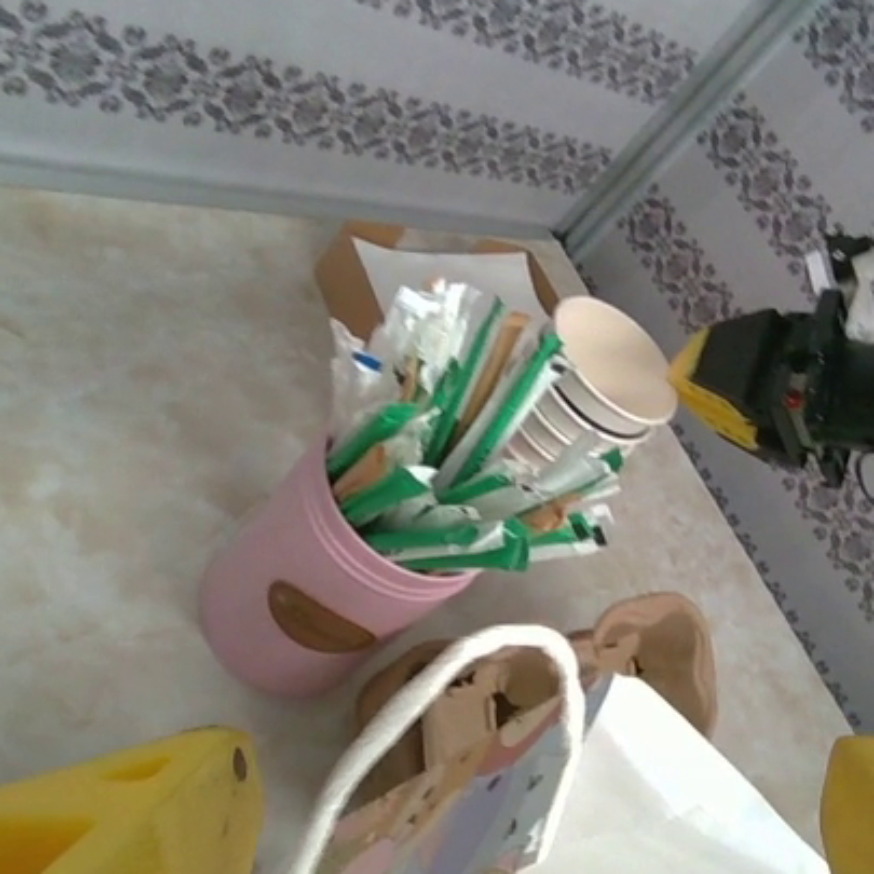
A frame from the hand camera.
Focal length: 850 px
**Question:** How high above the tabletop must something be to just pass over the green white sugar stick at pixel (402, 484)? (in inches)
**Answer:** It reaches 8.8 inches.

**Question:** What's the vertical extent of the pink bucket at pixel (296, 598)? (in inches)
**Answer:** It stands 5.7 inches high.

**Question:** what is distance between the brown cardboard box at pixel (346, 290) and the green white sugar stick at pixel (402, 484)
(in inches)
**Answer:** Looks like 14.8 inches.

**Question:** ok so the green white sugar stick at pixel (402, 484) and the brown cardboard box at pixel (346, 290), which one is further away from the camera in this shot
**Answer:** The brown cardboard box.

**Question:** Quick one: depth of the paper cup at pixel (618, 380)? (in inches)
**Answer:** I'd say 18.6 inches.

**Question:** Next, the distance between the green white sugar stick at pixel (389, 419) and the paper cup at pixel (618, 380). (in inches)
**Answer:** Straight line: 7.3 inches.

